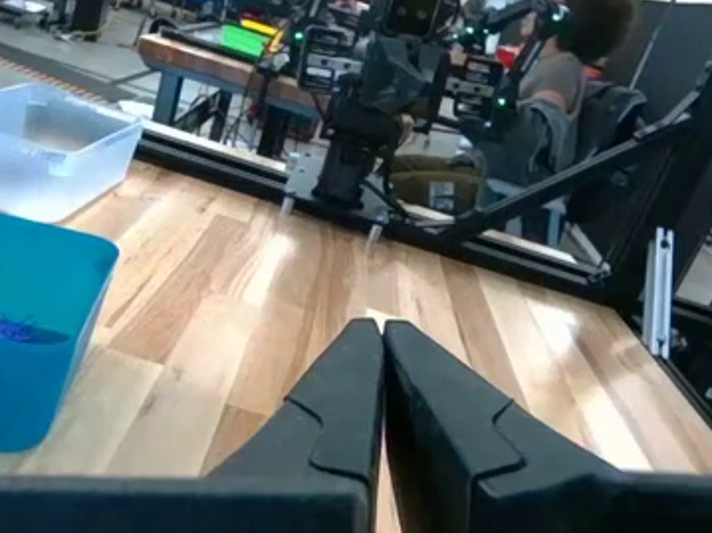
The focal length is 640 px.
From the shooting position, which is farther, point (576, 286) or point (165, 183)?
point (576, 286)

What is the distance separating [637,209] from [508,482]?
77.6 centimetres

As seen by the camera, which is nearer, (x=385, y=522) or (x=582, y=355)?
(x=385, y=522)

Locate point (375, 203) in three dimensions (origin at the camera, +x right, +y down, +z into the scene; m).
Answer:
(0.023, -0.078, 0.782)

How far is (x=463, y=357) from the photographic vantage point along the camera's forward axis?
550mm

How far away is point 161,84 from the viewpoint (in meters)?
1.76

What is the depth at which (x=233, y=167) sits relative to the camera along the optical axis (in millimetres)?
793

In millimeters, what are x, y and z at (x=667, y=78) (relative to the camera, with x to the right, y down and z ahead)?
(1784, -1084, 3711)

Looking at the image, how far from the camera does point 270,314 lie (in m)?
0.51

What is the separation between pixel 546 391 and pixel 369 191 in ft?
1.15

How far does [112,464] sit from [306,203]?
0.47m

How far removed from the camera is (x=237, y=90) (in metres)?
1.71

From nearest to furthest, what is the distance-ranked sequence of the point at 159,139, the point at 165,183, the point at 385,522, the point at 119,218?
the point at 385,522
the point at 119,218
the point at 165,183
the point at 159,139

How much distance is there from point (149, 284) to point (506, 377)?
29.9 centimetres

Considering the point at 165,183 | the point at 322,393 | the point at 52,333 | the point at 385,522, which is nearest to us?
the point at 322,393

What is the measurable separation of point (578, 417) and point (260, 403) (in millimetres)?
266

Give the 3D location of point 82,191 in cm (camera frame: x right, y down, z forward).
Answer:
(-24.7, -6.8, 56.5)

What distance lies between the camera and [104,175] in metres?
0.61

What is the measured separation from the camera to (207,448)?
350mm

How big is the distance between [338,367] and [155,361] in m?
0.35

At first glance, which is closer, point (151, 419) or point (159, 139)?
point (151, 419)

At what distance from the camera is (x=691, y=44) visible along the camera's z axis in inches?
142.14

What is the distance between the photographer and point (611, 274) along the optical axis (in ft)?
2.58
